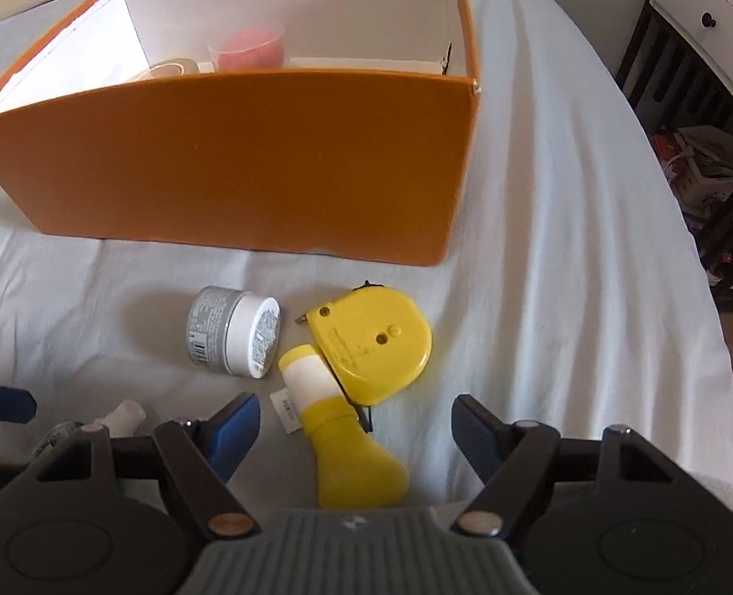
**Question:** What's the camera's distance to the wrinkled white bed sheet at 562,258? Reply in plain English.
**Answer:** From the viewpoint of this photo, the wrinkled white bed sheet at 562,258 is 22.6 cm away.

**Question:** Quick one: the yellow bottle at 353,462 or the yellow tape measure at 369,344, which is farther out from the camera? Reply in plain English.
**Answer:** From the camera's viewpoint, the farther of the yellow tape measure at 369,344 and the yellow bottle at 353,462 is the yellow tape measure.

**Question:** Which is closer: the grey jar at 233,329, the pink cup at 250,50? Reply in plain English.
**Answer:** Between the grey jar at 233,329 and the pink cup at 250,50, the one that comes first in depth is the grey jar.

